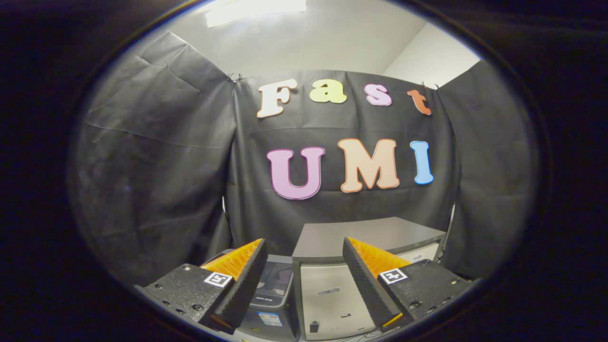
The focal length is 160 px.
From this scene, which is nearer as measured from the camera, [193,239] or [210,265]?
[210,265]

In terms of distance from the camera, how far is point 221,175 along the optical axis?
74.3cm

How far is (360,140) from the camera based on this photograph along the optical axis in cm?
75.2

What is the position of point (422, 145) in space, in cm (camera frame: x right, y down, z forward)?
(67.6, -21.8, 71.8)

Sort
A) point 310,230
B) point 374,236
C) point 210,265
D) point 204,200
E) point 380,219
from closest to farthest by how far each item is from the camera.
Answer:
point 210,265 < point 374,236 < point 310,230 < point 380,219 < point 204,200

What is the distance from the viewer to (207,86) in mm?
618

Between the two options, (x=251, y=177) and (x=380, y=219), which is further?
(x=251, y=177)

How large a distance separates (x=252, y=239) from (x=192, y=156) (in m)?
0.616

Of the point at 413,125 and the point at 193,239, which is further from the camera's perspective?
the point at 413,125

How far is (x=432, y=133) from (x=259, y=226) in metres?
1.253

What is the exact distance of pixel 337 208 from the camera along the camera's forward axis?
2.525 feet

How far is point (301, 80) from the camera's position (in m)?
0.846

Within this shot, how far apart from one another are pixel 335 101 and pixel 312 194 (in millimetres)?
626

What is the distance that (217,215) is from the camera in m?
0.719

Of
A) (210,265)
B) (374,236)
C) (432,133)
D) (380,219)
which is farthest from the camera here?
(432,133)

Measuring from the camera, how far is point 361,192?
2.452 feet

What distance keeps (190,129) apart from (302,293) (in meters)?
0.843

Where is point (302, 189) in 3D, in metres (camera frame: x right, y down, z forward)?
(-0.031, 0.073, 0.791)

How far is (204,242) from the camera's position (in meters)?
0.568

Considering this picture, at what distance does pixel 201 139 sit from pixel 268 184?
1.505 ft

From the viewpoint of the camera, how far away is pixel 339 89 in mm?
812

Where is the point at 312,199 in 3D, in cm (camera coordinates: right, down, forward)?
(2.2, 13.1, 78.8)

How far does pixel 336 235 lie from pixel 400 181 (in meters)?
0.551
